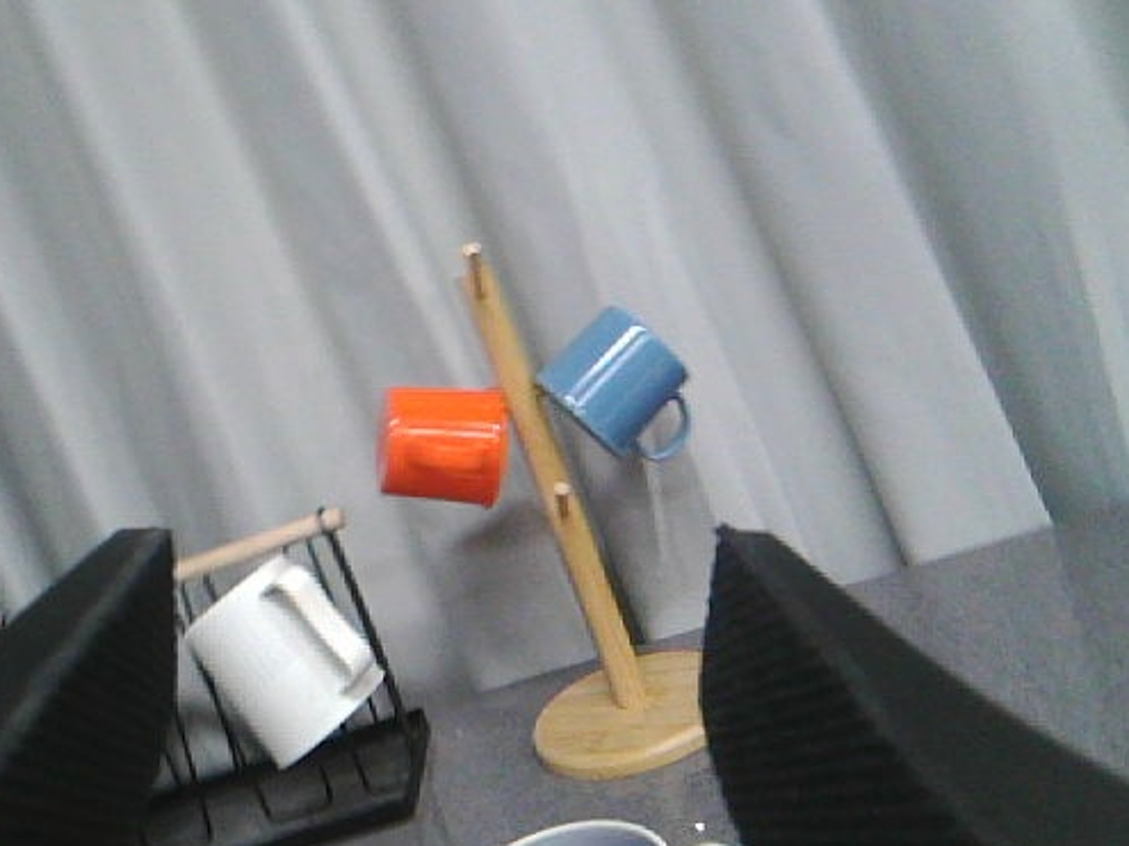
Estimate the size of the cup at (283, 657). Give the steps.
Real size ≈ 10.2 cm
Edge pixels: (230, 592), (338, 724)
Apparent size = √((338 − 230)² + (724 − 592)²) = 171 px
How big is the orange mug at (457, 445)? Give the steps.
Real size ≈ 7.7 cm
Edge pixels: (379, 442), (506, 448)
Apparent size = √((506 − 379)² + (448 − 442)²) = 127 px
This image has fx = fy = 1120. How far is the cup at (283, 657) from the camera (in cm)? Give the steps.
Depth = focal length × real size ÷ apparent size = 1120 × 10.2 ÷ 171 = 66.8 cm
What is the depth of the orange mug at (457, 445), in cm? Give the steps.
Depth = focal length × real size ÷ apparent size = 1120 × 7.7 ÷ 127 = 67.9 cm
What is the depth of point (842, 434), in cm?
78.5
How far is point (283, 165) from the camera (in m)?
0.817
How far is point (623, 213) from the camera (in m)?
0.781
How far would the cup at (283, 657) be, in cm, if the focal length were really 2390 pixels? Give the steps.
Depth = focal length × real size ÷ apparent size = 2390 × 10.2 ÷ 171 = 142.6 cm
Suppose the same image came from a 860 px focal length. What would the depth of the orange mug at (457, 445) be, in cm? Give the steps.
Depth = focal length × real size ÷ apparent size = 860 × 7.7 ÷ 127 = 52.1 cm
